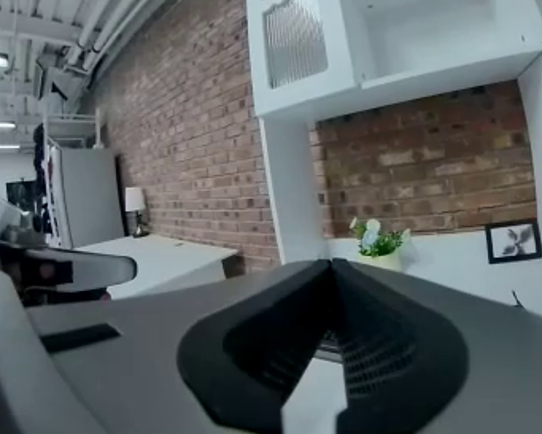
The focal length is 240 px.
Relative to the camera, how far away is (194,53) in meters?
1.225

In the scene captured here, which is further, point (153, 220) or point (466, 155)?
point (153, 220)

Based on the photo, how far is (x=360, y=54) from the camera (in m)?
0.457

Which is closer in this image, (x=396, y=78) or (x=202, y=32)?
(x=396, y=78)

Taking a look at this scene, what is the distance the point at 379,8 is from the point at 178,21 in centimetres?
144.3

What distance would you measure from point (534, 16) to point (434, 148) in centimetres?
47.0

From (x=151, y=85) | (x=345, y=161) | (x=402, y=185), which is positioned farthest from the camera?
(x=151, y=85)

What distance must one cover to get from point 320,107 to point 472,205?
0.564 meters

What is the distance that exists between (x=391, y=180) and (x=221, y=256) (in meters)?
0.857

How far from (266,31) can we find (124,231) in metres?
2.313

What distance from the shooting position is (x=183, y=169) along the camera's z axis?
58.29 inches

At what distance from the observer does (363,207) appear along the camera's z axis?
0.816 m

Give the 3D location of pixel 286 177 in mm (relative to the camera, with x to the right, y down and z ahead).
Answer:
(44, -115, 709)

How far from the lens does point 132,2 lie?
1325 millimetres

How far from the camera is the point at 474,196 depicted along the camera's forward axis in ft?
1.857

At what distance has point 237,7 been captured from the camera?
3.121 feet

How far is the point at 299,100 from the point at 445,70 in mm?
340

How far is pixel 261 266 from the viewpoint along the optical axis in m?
1.230

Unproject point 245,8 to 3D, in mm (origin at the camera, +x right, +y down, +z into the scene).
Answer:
(-193, -998, 921)

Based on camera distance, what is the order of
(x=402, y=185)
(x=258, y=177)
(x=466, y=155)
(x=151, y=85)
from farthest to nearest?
(x=151, y=85)
(x=258, y=177)
(x=402, y=185)
(x=466, y=155)

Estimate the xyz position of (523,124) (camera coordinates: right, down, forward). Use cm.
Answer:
(71.3, -21.4, 40.6)

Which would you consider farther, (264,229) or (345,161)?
(264,229)

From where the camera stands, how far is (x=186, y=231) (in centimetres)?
160.1
